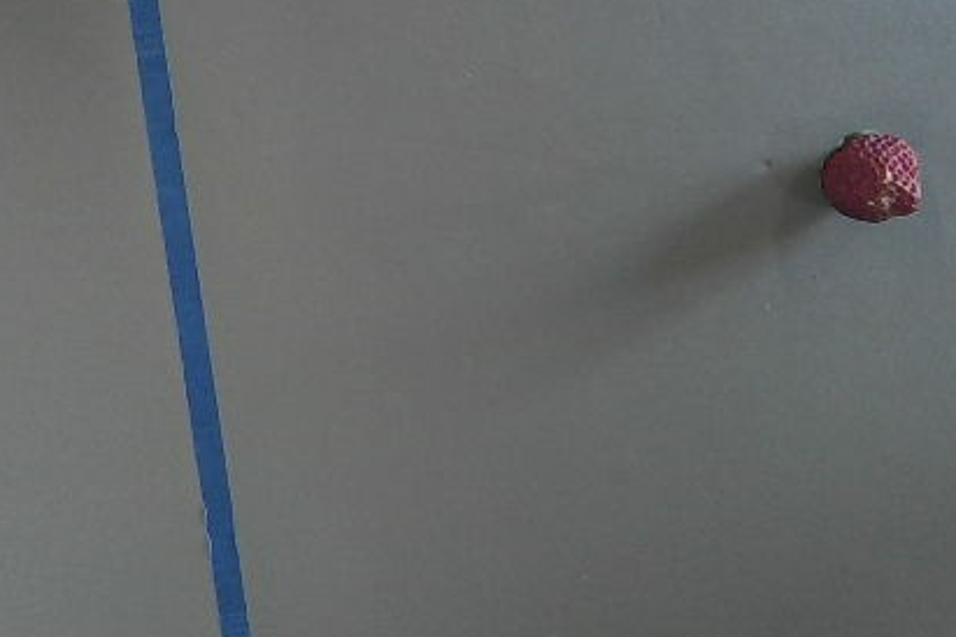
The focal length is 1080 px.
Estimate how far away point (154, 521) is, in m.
0.372
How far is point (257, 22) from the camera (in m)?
0.362
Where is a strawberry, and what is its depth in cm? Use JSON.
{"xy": [871, 175], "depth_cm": 35.4}
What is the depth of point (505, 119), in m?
0.371
